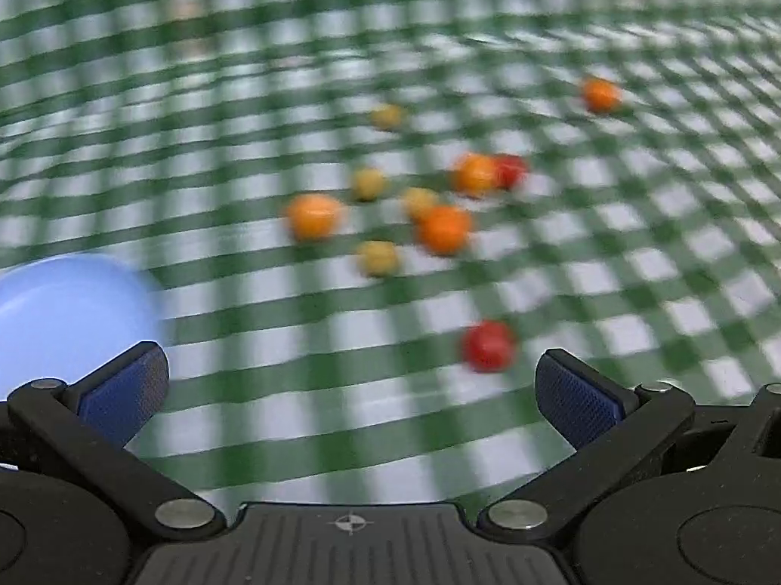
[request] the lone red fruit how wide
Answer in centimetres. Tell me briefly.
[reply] 3.4 cm
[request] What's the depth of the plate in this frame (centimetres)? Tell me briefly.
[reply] Depth: 37.6 cm.
